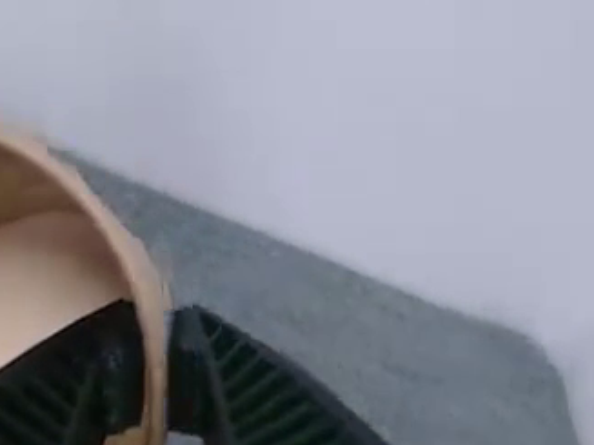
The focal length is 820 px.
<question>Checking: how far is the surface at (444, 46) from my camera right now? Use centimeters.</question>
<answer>48.5 centimeters</answer>
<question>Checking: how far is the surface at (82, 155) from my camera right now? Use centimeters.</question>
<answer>51.9 centimeters</answer>
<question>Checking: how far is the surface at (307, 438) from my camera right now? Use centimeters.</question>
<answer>10.0 centimeters</answer>
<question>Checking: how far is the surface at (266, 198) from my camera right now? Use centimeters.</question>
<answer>56.4 centimeters</answer>
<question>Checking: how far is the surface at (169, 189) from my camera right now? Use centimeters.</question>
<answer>54.8 centimeters</answer>
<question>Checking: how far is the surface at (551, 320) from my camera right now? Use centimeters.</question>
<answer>68.2 centimeters</answer>
